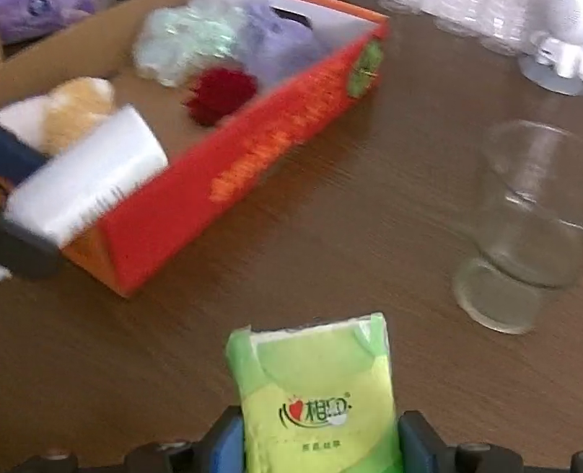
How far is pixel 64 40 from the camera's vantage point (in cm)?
42.7

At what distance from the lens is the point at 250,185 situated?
382 mm

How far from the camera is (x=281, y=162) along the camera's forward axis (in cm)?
40.5

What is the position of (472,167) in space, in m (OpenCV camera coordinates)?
(0.146, -0.058, 0.416)

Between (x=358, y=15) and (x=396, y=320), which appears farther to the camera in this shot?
(x=358, y=15)

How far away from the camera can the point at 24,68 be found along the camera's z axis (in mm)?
404

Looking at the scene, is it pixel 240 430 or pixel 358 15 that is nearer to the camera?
pixel 240 430

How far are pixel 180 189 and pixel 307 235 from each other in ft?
0.30

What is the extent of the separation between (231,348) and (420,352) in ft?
0.56

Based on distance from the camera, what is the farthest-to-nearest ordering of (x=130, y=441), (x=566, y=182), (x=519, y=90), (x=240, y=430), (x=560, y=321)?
(x=519, y=90) > (x=560, y=321) > (x=566, y=182) > (x=130, y=441) > (x=240, y=430)

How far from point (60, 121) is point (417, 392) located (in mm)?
296

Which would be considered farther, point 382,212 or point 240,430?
point 382,212

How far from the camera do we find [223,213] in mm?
365

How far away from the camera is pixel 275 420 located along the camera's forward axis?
13.6 cm

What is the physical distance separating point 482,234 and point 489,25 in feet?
1.40

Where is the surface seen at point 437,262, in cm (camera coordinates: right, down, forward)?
(9.5, 1.6, 34.2)

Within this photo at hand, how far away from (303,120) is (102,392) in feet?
0.80

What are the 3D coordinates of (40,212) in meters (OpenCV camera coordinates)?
(-0.090, -0.010, 0.178)

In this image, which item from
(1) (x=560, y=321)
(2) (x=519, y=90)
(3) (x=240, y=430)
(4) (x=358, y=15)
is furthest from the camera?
(2) (x=519, y=90)

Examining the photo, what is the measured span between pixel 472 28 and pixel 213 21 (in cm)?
32.1

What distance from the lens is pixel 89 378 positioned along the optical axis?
0.27 metres

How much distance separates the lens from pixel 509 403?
270 mm

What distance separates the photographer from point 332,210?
0.37 metres
